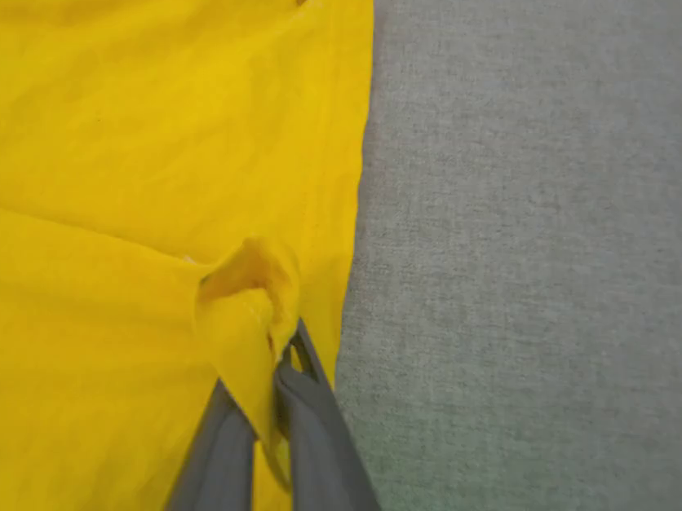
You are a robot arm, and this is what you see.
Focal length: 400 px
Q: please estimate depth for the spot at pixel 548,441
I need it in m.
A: approximately 0.113 meters
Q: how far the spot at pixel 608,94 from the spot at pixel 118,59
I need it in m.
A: approximately 0.193 meters
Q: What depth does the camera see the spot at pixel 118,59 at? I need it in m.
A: approximately 0.149 meters
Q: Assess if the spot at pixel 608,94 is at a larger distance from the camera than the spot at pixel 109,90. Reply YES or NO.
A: YES
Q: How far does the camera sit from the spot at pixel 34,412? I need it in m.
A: approximately 0.097 meters
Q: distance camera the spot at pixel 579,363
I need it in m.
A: approximately 0.123 meters
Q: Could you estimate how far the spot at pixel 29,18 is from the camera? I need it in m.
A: approximately 0.153 meters
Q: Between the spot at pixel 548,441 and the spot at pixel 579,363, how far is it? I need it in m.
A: approximately 0.024 meters
